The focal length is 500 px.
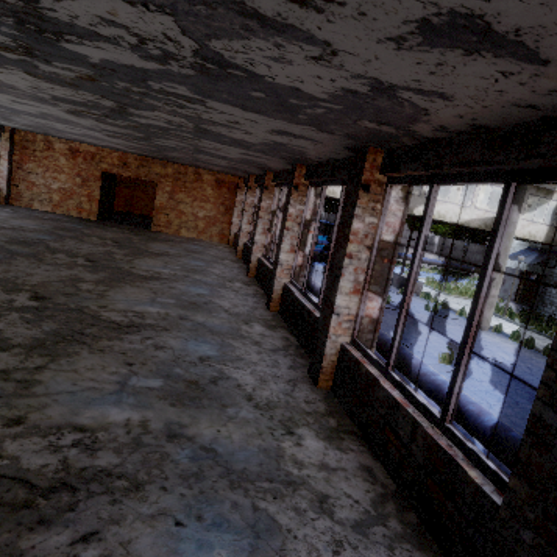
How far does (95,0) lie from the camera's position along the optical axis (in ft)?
10.1

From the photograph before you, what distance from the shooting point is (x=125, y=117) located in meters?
8.94

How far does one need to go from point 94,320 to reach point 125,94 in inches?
135

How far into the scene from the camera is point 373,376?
5374 mm

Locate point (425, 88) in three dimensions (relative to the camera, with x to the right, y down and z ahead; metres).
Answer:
(0.96, -1.22, 3.32)

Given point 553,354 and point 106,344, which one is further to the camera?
point 106,344

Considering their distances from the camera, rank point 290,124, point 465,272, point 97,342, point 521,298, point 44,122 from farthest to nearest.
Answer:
1. point 465,272
2. point 521,298
3. point 44,122
4. point 97,342
5. point 290,124

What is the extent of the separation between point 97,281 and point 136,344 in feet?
13.4

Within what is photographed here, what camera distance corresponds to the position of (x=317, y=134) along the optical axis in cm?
625

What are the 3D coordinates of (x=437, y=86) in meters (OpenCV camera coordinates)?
(1.02, -1.20, 3.22)

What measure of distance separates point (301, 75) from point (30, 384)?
4053 mm

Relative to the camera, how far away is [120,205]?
3234 centimetres

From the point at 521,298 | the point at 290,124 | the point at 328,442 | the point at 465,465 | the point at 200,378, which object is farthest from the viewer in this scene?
the point at 521,298

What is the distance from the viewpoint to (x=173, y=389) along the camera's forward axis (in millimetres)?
5786

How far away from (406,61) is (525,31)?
2.64 ft

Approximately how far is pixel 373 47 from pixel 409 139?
2590 millimetres

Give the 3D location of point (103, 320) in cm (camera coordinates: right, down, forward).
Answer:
(-274, 70, 802)

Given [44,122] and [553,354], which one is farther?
[44,122]

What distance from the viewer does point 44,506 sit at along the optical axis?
338cm

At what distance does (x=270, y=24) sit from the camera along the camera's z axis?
9.18 feet

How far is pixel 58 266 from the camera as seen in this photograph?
11.6 metres

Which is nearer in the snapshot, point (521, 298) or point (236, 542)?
point (236, 542)

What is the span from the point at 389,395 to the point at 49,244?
12226 mm
